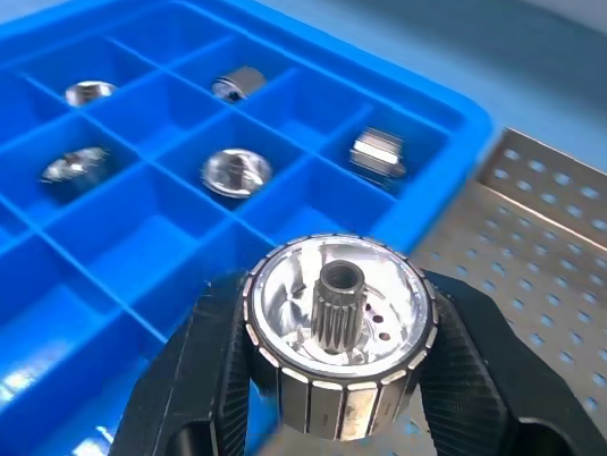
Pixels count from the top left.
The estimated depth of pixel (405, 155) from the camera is 25 cm.
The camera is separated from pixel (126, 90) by 24 cm.
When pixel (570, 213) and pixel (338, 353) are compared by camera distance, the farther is pixel (570, 213).
